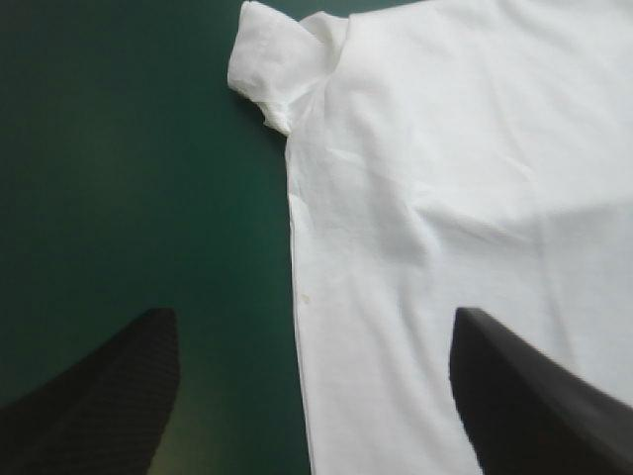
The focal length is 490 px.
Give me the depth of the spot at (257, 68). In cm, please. Close to 33.0 cm.
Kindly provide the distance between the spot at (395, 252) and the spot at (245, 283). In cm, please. The distance is about 9.4 cm.
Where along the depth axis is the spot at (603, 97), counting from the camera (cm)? It's 31.2 cm away.
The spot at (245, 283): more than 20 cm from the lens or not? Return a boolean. True
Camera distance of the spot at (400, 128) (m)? About 0.317 m from the camera.
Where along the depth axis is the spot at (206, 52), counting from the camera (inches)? 13.4 in, roughly.
